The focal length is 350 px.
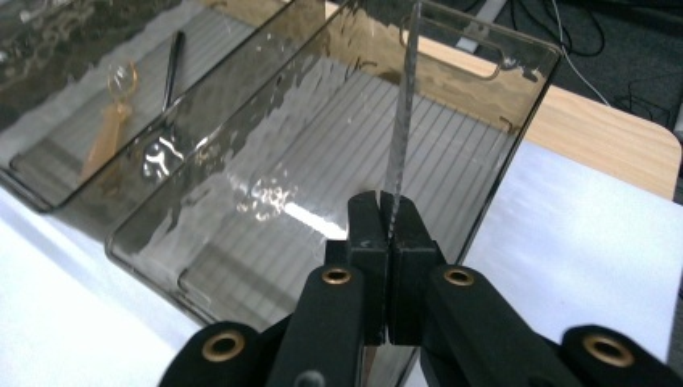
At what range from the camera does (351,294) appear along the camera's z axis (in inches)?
2.57

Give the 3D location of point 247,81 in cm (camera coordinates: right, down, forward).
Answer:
(-7.1, -8.5, 26.3)

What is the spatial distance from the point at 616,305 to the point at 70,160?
41.8 cm

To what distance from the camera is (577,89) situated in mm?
1247

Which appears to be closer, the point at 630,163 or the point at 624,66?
the point at 630,163

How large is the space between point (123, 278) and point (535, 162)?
317 mm

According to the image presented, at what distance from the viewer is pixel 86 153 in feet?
0.95

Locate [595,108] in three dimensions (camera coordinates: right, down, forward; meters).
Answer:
(0.231, -0.077, 0.316)

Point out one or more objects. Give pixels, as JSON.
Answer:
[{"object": "thin metal knife", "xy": [400, 121]}]

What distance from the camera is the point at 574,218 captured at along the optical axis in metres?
0.25

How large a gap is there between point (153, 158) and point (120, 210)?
0.125 feet

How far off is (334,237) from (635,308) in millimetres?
199

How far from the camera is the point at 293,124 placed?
0.28 m

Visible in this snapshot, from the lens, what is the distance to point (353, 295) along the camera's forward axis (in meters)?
0.07

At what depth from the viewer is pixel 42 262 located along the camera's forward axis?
247mm

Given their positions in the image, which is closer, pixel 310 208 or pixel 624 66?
pixel 310 208

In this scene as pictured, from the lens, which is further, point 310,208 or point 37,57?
point 37,57

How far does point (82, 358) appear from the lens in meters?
0.22
